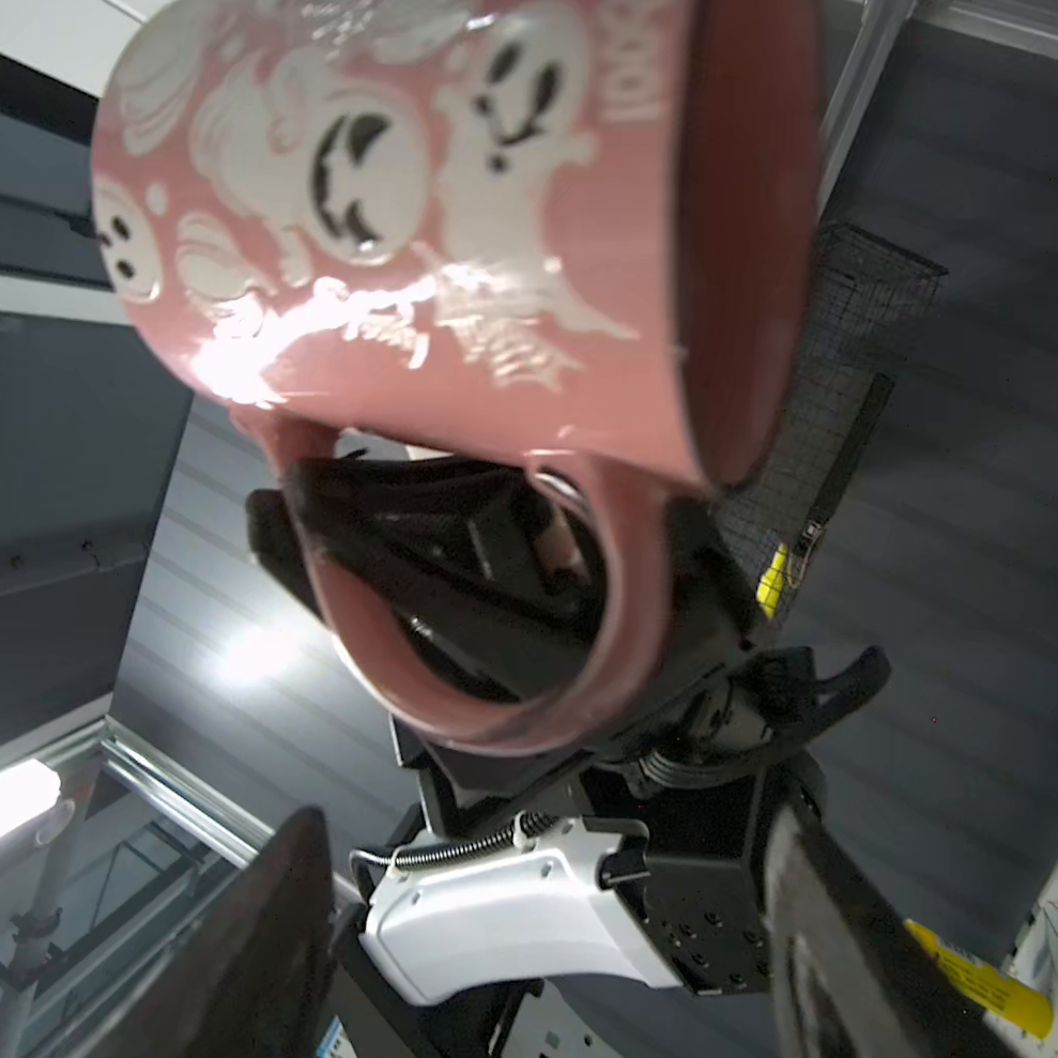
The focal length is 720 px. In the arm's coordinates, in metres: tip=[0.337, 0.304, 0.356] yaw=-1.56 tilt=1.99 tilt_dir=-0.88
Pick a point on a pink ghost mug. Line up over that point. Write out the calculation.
Pink ghost mug: pixel (455, 165)
Where the gripper would land: right of the picture
Offset right in the picture ~ 0.055 m, ignoring height (the point only appears left of the landing spot because of the viewpoint)
Offset up in the picture ~ -0.043 m
Picture right, in the arm's axes = (cos(yaw), sin(yaw)) = (cos(-1.56), sin(-1.56)) = (0.011, -1.000)
Picture up, in the arm's axes = (-sin(yaw), cos(yaw)) = (1.000, 0.011)
Move = offset right * picture right + offset up * picture up = 0.055 * (0.011, -1.000) + (-0.043) * (1.000, 0.011) = (-0.042, -0.055) m
Target = tip + move = (0.337, 0.304) + (-0.042, -0.055) = (0.295, 0.249) m
Distance to move = sqrt((-0.042)**2 + (-0.055)**2) = 0.069 m
Lined up before moving (within 0.02 m)? 0.069 >= 0.02, so no
